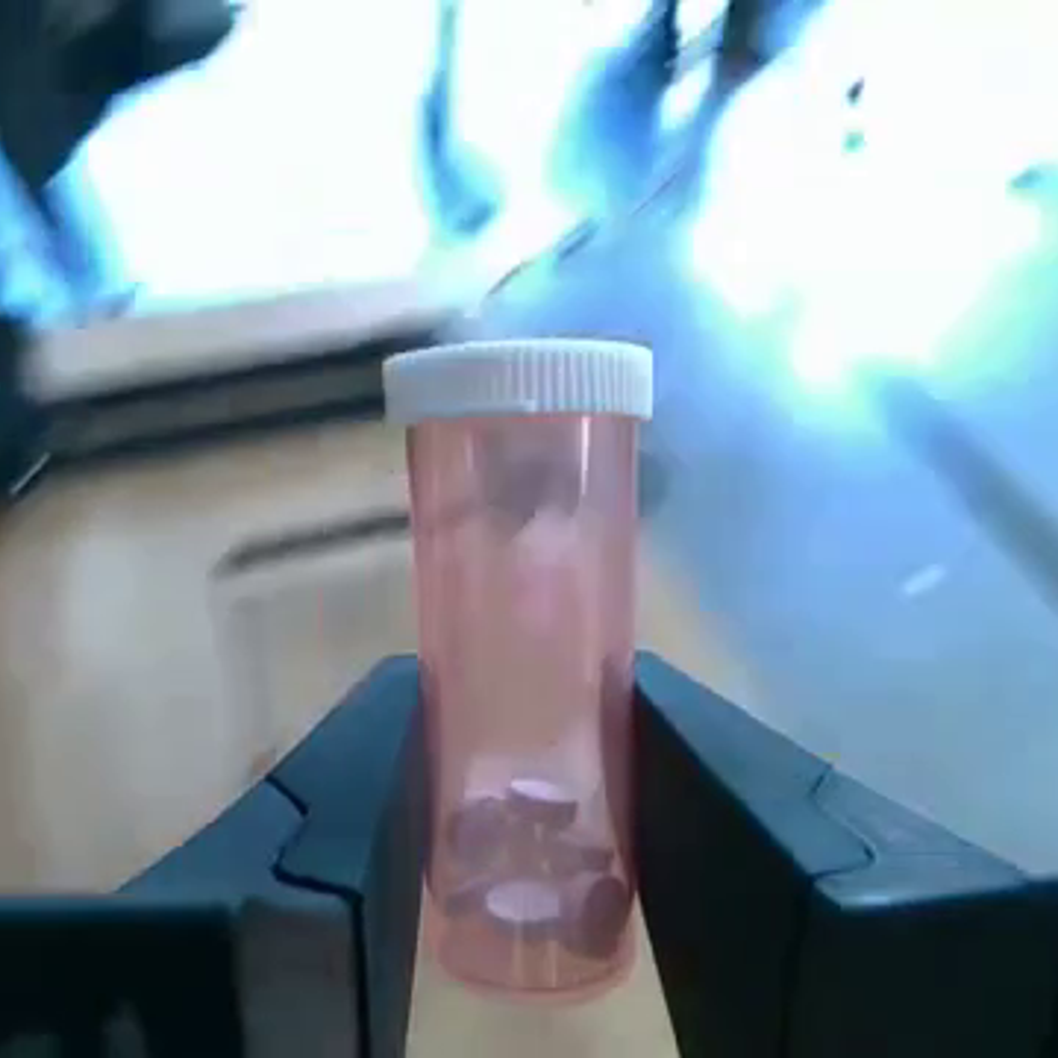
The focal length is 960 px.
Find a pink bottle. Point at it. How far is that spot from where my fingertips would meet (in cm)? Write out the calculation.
Where the fingertips would meet: at (529, 693), depth ≈ 10.9 cm
Pink bottle: at (518, 409), depth ≈ 8.9 cm
Ahead = object depth − fingertip depth = 8.9 − 10.9 = -2.0 cm
Right of the fingertips ≈ -0.3 cm
Down from the fingertips ≈ -3.0 cm
Total distance = √(ahead² + right² + down²) = √((-2.0)² + (-0.3)² + (-3.0)²) = 3.6 cm
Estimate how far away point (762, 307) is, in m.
2.30
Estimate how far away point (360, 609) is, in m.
0.43
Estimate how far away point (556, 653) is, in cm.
9.1
